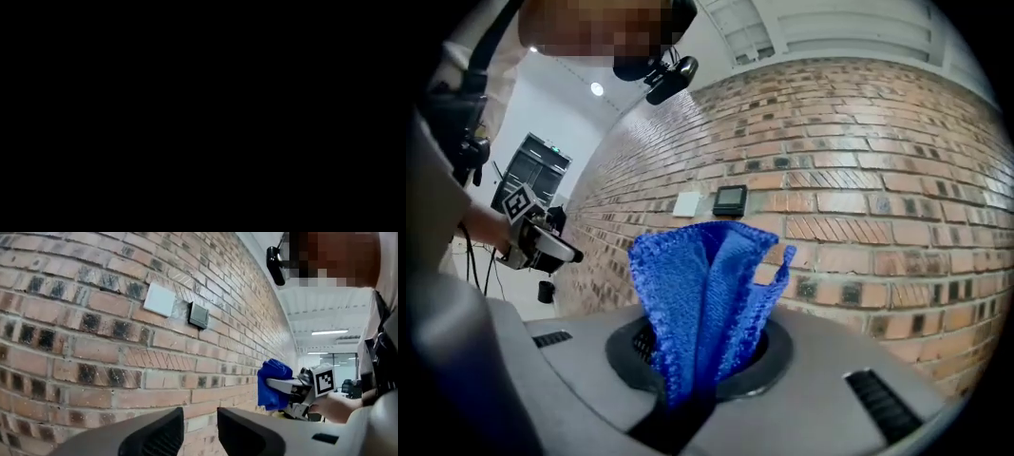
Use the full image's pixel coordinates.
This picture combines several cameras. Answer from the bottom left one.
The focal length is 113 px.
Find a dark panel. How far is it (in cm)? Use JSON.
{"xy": [199, 314], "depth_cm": 41.8}
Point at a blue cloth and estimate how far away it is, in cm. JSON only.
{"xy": [274, 370], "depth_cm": 27.5}
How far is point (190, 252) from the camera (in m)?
0.405
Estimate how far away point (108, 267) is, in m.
0.222
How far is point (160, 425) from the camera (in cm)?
6.6
